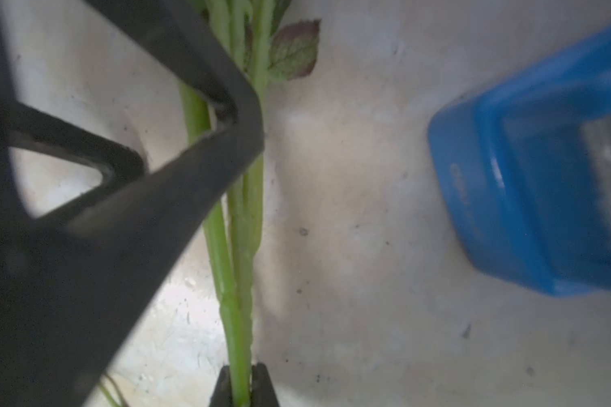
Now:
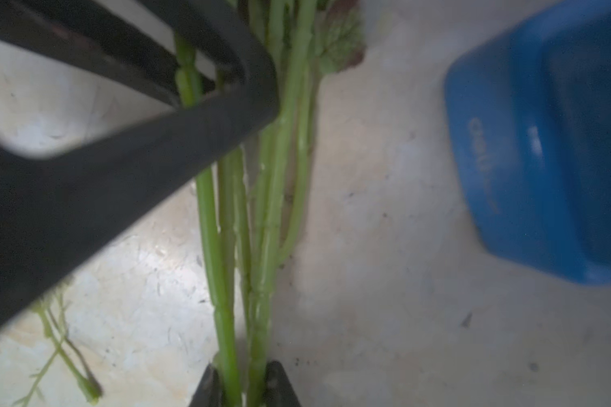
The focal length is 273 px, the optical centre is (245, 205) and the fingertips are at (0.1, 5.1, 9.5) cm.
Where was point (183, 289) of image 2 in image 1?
[211, 317]
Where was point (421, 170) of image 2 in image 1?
[415, 203]
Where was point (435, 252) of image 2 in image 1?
[434, 273]
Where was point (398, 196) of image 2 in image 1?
[398, 226]
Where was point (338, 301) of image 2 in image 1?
[352, 320]
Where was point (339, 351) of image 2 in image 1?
[355, 366]
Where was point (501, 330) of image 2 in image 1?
[498, 339]
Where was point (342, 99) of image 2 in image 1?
[343, 147]
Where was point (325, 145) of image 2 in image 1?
[331, 186]
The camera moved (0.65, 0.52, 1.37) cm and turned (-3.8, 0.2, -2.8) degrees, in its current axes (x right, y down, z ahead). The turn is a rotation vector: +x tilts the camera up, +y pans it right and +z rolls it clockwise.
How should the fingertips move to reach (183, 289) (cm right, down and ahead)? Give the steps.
Match in image 1: (211, 317)
Lens distortion: small
Without the rotation = (211, 317) rotated by (3.8, -0.2, 2.8) degrees = (206, 295)
Shift in x = 206 - 183 = 23 px
Pixels from centre = 206 - 245 = -39 px
Depth = (focal length * move right - pixels from centre * move ahead) / shift = (273 * 0.65 - (-39) * 1.37) / 23 = (177.45 - (-53.43)) / 23 = 230.88 / 23 = 10.0 cm
Right of the camera: about -2.3 cm
Down from the camera: about 2.9 cm
From the fingertips = (right, down, depth) - fingertips = (-2.3, 2.9, 10.0) - (0.1, 5.1, 9.5) = (-2.4, -2.2, 0.5) cm
If I closed now, would that point be between the fingertips? maybe
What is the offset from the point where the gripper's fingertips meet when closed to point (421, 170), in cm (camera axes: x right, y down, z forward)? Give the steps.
Match in image 1: (415, 203)
Lens distortion: small, but non-square pixels can throw off triangulation
Depth by eye: about 7.5 cm
Right of the camera = (x - centre x) * depth / focal length = (421 - 245) * 7.5 / 273 = 4.8 cm
Down from the camera = (y - centre y) * depth / focal length = (170 - 205) * 7.5 / 273 = -1.0 cm
From the fingertips = (right, down, depth) - fingertips = (4.8, -1.0, 7.5) - (0.1, 5.1, 9.5) = (4.7, -6.1, -2.0) cm
If I closed now, would that point be between the fingertips? no
